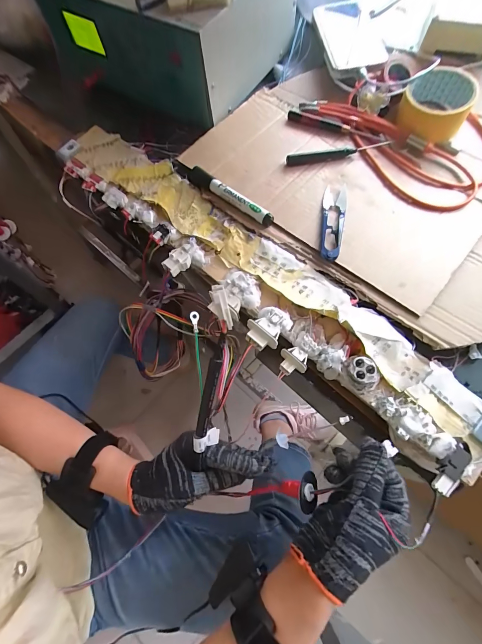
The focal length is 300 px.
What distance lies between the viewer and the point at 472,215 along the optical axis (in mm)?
385

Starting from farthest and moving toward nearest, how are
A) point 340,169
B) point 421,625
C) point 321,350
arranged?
point 421,625 > point 340,169 > point 321,350

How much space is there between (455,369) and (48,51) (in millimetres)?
864

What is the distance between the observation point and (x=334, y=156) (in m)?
0.43

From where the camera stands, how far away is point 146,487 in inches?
11.72

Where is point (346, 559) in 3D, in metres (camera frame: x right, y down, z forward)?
(0.084, 0.189, 0.224)

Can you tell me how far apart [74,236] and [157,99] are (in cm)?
111.4

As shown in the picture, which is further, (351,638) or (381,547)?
(351,638)

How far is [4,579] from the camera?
20.5 cm

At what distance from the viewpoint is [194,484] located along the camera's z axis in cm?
29.3

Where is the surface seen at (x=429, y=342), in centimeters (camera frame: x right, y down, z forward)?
(20.3, 2.4, 31.8)

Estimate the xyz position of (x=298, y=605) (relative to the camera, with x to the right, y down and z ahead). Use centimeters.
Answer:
(4.6, 23.0, 22.7)

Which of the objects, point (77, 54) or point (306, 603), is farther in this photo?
point (77, 54)

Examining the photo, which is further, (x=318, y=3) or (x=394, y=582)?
(x=394, y=582)

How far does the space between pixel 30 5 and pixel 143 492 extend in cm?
86.2

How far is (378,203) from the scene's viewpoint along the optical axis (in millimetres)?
393

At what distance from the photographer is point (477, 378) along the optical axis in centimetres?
32.8

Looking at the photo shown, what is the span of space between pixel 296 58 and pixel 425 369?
0.57 meters

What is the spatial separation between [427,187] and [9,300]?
137.7cm

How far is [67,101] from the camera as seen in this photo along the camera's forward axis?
2.039 ft

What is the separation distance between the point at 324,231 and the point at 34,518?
42.0cm

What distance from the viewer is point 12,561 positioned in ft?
0.71

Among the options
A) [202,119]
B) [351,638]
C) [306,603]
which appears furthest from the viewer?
[351,638]
